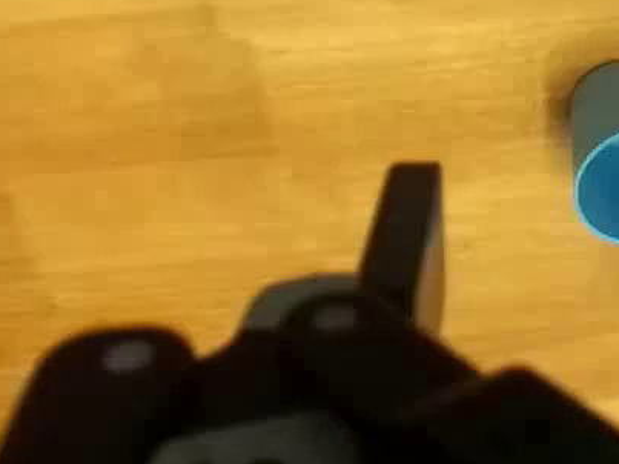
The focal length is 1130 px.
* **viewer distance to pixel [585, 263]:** 0.678 m
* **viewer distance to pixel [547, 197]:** 0.650 m
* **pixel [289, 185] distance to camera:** 0.656 m
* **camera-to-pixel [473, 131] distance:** 0.625 m
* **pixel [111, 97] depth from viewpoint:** 0.629 m
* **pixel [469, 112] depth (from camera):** 0.618 m
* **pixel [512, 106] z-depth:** 0.615 m
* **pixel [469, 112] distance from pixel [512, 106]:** 0.024 m
